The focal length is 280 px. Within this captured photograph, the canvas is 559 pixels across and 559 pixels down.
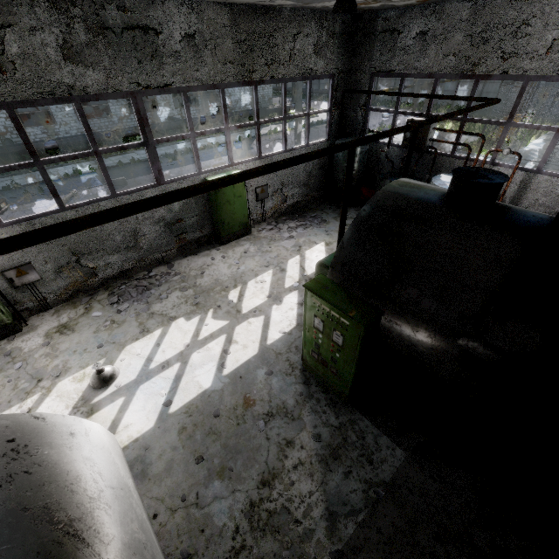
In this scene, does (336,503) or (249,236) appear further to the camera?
(249,236)

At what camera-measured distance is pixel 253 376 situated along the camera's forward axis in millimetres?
6395

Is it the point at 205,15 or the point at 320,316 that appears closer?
the point at 320,316

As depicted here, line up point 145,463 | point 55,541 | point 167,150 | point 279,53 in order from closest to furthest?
1. point 55,541
2. point 145,463
3. point 279,53
4. point 167,150

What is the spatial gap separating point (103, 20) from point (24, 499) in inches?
349

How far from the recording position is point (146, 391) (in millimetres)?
6156

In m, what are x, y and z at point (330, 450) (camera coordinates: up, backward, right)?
(-3.15, -5.15, 0.94)

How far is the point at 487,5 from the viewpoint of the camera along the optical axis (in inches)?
317

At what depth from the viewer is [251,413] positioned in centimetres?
572

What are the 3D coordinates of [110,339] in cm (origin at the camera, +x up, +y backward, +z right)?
(-157, -735, -444)

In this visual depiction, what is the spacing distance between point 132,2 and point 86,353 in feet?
27.7

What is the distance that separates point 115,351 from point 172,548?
4.41 m

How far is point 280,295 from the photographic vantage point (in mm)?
8516

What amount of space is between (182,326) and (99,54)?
22.3ft

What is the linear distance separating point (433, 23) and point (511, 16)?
7.21 ft

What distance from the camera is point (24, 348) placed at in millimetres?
7191

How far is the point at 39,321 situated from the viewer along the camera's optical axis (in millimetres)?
7910

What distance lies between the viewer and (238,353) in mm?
6895

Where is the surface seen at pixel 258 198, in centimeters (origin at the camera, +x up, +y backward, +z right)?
(333, -1153, -88)

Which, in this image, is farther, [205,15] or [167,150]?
[167,150]

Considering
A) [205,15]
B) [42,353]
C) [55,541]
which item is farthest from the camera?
[205,15]

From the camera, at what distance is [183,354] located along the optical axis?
692cm

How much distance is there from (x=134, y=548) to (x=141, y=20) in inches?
387
